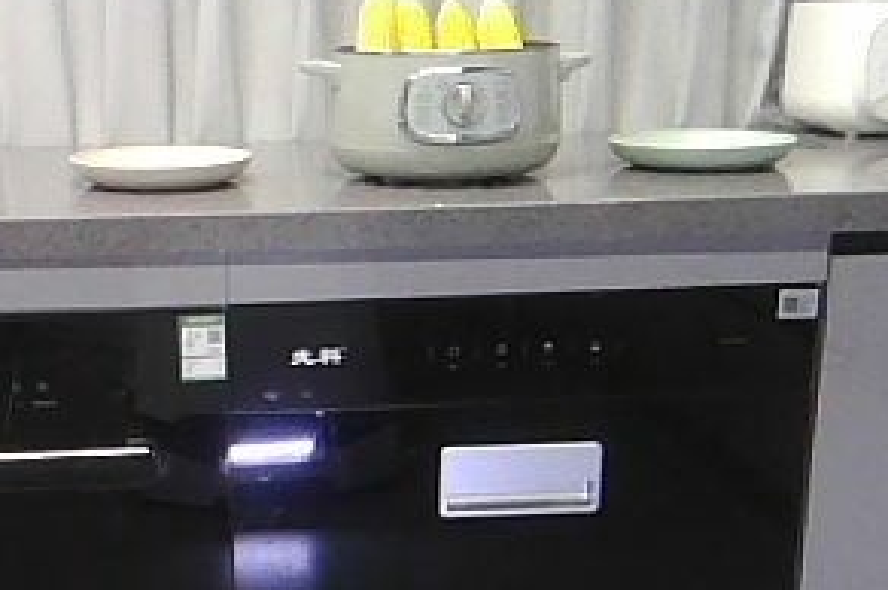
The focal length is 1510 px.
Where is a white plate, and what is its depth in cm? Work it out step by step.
Pixel: (141, 165)
Edge pixels: (77, 168), (241, 168)
Span in pixels = 241 - 77 = 164 px
Actual span ≈ 16.8 cm
Depth = focal length × actual span / span in pixels = 1510 × 16.8 / 164 = 154.7 cm
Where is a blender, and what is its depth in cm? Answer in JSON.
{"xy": [886, 53], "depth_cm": 180.8}
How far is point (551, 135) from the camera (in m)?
1.535
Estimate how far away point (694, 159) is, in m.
1.563
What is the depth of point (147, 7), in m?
1.944
